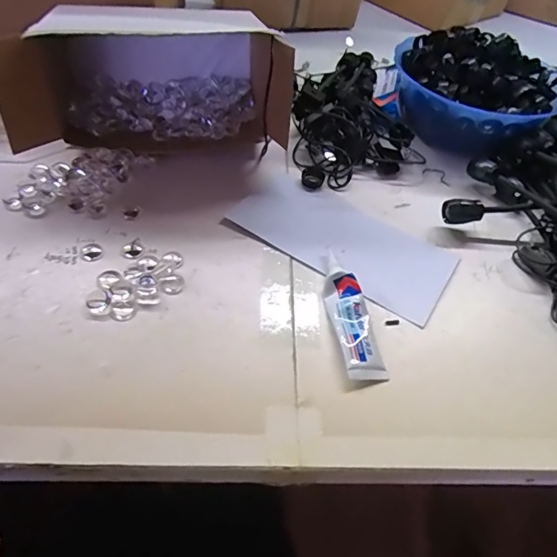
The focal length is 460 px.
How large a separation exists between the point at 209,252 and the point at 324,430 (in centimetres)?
21.1

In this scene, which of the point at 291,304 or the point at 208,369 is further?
the point at 291,304

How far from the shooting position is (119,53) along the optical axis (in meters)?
0.590

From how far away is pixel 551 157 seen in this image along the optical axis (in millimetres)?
551

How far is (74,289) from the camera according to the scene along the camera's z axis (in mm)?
423

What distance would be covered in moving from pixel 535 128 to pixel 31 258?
61.2 cm

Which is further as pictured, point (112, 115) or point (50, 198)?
point (112, 115)

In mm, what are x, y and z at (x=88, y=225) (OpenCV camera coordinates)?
(-196, -55, 478)

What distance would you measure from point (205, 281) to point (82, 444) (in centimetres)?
17.0

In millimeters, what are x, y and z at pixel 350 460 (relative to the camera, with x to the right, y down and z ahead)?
(54, 135, 350)

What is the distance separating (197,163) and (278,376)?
295mm

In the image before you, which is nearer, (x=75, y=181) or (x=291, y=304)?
(x=291, y=304)

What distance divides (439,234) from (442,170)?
5.06 inches

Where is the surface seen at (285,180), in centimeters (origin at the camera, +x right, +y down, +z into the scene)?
(0.9, -12.1, 56.0)

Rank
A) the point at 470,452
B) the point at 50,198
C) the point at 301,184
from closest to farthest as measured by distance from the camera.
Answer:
the point at 470,452
the point at 50,198
the point at 301,184

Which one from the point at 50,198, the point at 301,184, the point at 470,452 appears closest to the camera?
the point at 470,452

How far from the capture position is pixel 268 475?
341mm

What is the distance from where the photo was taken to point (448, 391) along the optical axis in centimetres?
39.8

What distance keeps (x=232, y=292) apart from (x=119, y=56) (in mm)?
381

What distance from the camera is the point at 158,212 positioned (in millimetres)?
504

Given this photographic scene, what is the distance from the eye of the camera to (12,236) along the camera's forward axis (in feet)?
1.510

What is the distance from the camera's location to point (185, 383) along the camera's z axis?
379mm

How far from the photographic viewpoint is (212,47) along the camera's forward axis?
0.615 meters
